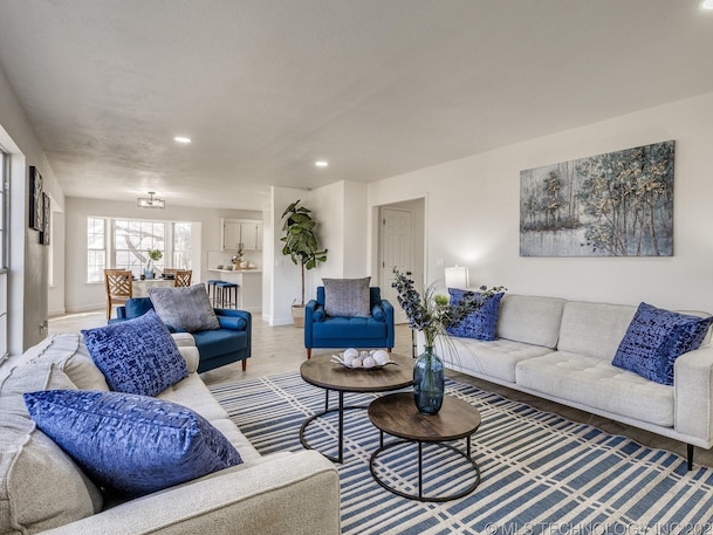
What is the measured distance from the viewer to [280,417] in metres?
2.81

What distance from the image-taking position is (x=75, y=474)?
3.08ft

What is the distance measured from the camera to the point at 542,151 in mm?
3857

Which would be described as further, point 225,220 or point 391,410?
point 225,220

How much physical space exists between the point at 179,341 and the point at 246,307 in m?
5.33

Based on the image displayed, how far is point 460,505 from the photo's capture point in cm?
187

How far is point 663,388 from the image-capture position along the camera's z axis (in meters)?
2.30

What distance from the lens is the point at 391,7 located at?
73.1 inches

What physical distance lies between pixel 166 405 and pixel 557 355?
115 inches

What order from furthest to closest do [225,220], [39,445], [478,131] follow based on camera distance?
1. [225,220]
2. [478,131]
3. [39,445]

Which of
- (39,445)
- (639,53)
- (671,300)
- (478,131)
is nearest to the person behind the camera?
(39,445)

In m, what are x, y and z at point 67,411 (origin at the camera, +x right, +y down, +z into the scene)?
(-0.75, 0.37, 1.00)

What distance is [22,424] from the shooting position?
102cm

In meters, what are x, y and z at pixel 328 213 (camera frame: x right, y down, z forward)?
(-0.46, -0.88, 6.34)

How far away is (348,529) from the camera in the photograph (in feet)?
5.54

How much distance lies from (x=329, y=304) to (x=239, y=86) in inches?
102

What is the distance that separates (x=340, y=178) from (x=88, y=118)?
326 cm

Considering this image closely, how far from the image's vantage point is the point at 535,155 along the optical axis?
3.92 meters

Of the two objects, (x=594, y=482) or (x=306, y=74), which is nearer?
(x=594, y=482)

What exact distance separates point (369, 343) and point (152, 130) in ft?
9.95

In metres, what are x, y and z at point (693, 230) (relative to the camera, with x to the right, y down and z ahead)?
(2.49, -0.28, 2.92)

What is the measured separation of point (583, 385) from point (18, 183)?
444cm

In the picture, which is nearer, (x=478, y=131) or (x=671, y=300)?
(x=671, y=300)
